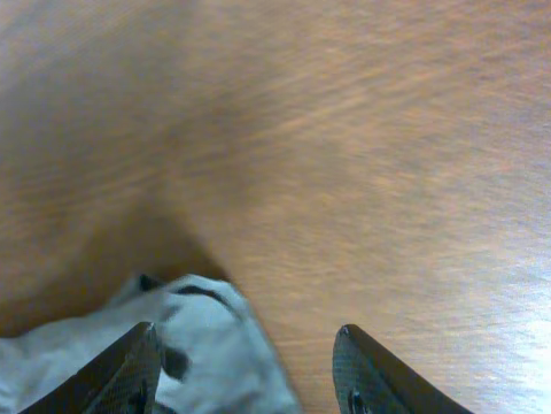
The spot at (132,236) closer than the spot at (305,132)? Return JSON.
=> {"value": false}
The spot at (344,297) closer than the spot at (363,385)? Return JSON.
=> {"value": false}
The spot at (21,140) closer than the spot at (262,284)? Return JSON.
=> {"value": false}
Judging from the image, how far is the spot at (132,236) from the spot at (262,284) in centimeters? Return JSON.
=> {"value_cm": 8.9}
